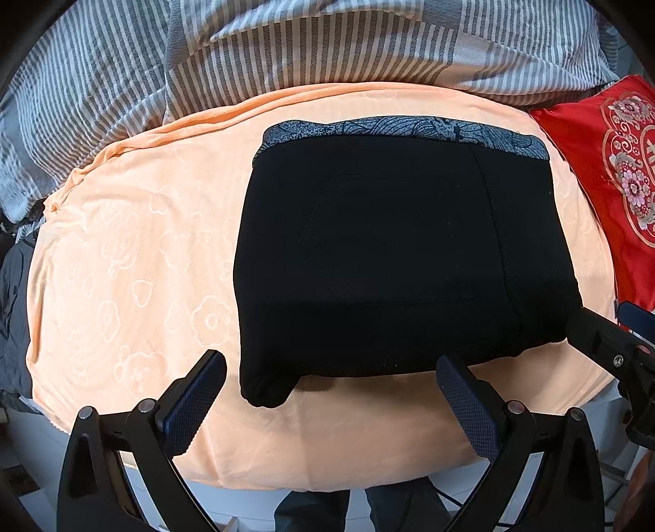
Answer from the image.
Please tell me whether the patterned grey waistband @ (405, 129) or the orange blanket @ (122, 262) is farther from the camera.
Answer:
The more distant is the orange blanket.
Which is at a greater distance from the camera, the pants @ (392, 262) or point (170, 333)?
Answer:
I think point (170, 333).
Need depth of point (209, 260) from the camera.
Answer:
It's about 24.0 centimetres away.
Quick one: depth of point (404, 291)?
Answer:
Approximately 13.8 centimetres.
